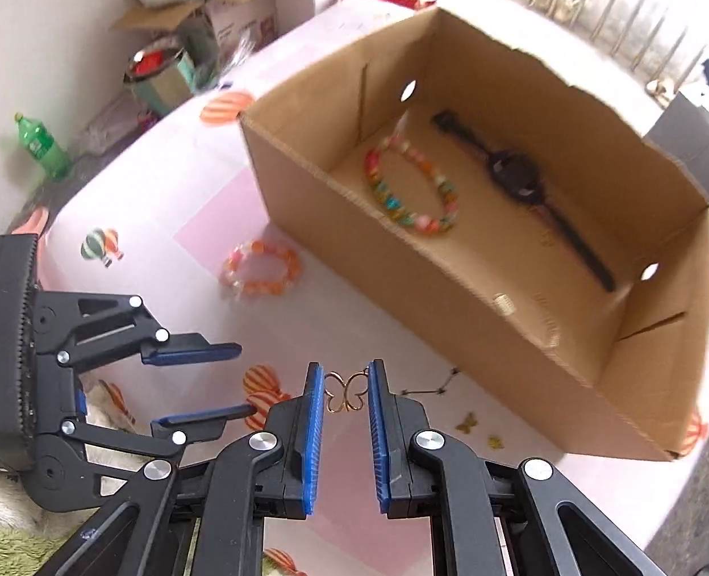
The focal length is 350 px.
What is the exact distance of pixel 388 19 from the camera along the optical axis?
38.4cm

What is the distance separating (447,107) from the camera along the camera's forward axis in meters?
0.287

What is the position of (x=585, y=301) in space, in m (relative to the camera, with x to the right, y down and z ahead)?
(0.186, 0.011, 0.237)

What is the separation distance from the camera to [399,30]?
20.0 centimetres

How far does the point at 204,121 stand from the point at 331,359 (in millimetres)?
267

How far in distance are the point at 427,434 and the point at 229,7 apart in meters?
1.116

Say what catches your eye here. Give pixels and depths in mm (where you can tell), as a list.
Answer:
- cardboard box (399, 268): 174 mm
- black watch (518, 183): 258 mm
- small gold butterfly earring (346, 392)
- colourful bead bracelet (413, 188)

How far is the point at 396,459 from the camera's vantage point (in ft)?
0.250

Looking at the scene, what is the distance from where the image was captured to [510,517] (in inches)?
2.51

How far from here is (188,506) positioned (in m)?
0.063

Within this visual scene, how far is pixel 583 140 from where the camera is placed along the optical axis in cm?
21.8

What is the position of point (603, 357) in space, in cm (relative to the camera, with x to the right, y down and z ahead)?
(19.9, 5.5, 22.4)

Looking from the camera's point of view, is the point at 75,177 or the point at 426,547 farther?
the point at 75,177

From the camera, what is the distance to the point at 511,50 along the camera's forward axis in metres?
0.203

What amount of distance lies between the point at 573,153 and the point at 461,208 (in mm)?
113

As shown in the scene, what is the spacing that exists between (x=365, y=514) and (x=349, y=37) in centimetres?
49.1

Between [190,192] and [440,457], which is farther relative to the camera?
[190,192]

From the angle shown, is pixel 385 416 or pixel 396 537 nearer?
pixel 385 416
